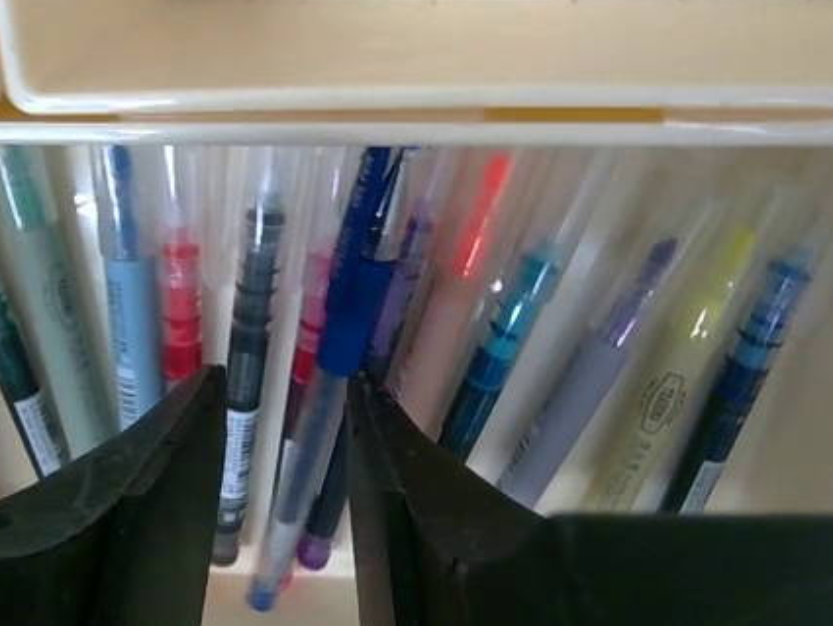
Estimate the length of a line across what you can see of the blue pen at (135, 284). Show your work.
Real size ≈ 1.0 cm
Endpoints: (109, 287), (155, 282)
Size in pixels = √((155 − 109)² + (287 − 282)²) = 46 px
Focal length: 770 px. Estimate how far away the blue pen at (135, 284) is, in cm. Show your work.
Depth = focal length × real size ÷ size in pixels = 770 × 1.0 ÷ 46 = 16.7 cm
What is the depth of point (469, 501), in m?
0.08
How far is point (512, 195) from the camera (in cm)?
16.3
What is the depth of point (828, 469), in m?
0.17
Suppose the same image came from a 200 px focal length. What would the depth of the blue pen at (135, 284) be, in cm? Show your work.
Depth = focal length × real size ÷ size in pixels = 200 × 1.0 ÷ 46 = 4.3 cm
